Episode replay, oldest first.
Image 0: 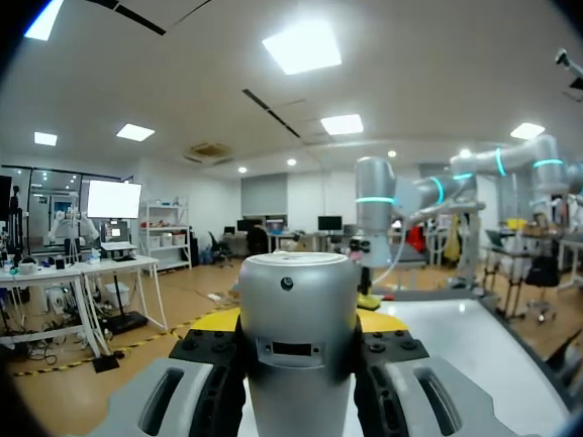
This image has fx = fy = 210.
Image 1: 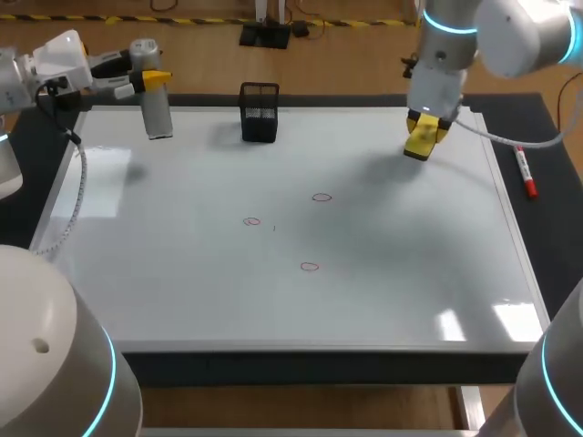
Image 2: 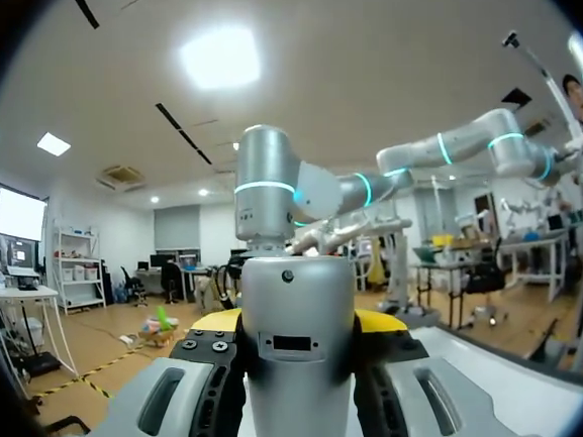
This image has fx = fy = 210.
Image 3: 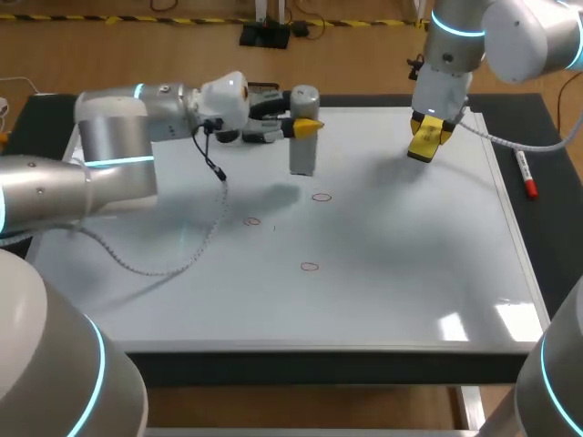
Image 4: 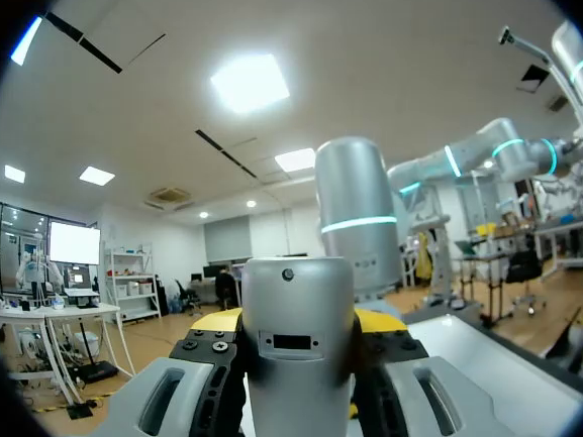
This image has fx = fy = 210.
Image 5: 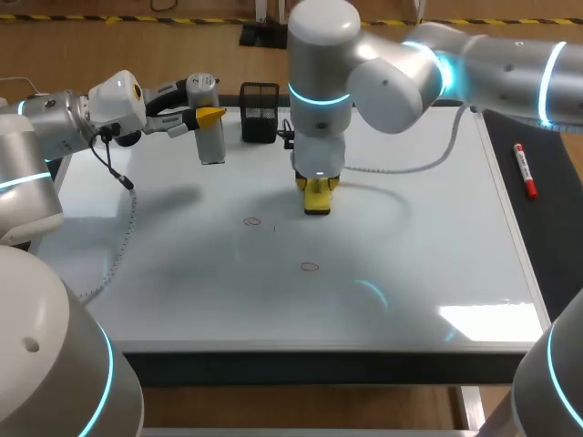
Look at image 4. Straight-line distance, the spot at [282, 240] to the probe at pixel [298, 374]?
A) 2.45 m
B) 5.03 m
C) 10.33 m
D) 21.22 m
B
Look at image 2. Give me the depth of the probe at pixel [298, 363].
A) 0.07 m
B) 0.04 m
A
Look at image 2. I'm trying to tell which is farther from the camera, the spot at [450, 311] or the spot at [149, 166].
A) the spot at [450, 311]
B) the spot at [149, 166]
B
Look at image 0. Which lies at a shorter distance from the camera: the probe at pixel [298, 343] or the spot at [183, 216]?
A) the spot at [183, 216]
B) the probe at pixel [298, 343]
B
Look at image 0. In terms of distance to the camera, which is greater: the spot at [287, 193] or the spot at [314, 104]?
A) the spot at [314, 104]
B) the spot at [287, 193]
B
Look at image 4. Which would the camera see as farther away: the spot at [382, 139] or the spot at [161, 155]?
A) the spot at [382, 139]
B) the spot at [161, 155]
A
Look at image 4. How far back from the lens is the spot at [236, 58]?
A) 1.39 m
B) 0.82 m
A
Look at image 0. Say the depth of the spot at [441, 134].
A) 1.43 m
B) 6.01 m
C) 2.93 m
C
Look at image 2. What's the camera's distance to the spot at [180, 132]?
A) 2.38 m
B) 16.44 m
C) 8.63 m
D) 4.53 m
A
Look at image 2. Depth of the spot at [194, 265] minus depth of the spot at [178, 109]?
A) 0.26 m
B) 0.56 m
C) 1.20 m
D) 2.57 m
D
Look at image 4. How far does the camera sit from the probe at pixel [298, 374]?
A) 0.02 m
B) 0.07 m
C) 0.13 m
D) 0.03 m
B
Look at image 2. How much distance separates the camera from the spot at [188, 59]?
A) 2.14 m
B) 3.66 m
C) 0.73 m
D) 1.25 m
D
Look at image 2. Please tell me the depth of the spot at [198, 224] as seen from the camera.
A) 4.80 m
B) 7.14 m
A
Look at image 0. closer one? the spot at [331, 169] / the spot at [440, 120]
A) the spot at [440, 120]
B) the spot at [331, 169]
A
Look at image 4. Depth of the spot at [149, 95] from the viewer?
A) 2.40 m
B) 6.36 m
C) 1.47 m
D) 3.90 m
C
